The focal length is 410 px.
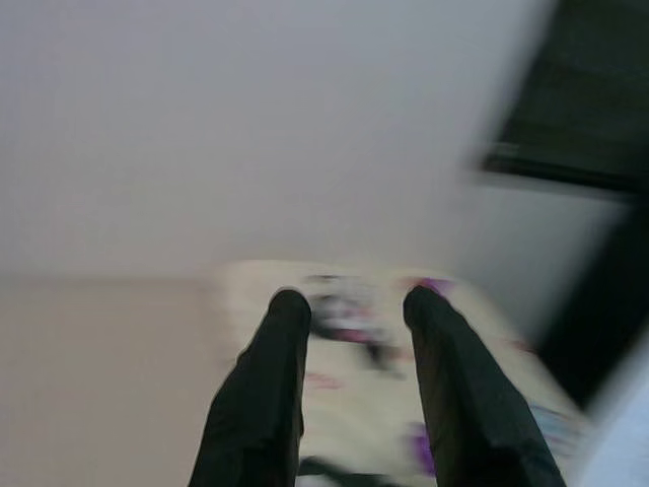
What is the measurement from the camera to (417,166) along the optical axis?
898mm

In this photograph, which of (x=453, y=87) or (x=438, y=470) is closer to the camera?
(x=438, y=470)

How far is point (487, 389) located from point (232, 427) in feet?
0.152

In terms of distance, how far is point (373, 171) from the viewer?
0.873m

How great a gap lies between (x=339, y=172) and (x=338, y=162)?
0.071 feet

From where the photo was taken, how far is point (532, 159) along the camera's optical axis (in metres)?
0.969

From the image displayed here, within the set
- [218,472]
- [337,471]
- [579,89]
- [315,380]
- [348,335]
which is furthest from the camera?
[579,89]

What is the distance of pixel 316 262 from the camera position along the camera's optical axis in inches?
34.77

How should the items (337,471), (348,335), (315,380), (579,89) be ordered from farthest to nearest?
(579,89) > (348,335) > (315,380) > (337,471)

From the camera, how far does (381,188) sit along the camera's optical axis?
2.940 ft

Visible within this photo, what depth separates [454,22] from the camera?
0.797 meters

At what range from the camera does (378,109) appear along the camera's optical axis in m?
0.822

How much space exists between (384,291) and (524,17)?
62.3 cm

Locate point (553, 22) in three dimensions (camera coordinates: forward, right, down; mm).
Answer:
(841, 457, -448)

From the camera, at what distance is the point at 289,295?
0.116m

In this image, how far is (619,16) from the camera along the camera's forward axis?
0.875 m

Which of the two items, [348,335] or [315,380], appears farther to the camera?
[348,335]

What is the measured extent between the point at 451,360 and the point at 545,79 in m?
0.997

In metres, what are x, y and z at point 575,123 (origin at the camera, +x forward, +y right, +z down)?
(0.960, 0.574, -0.278)

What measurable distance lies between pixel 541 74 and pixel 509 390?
0.989m

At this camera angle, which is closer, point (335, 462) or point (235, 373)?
point (235, 373)

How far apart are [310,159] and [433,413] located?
0.770 m

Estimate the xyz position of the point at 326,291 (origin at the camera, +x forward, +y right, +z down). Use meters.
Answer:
(0.826, -0.006, 0.098)
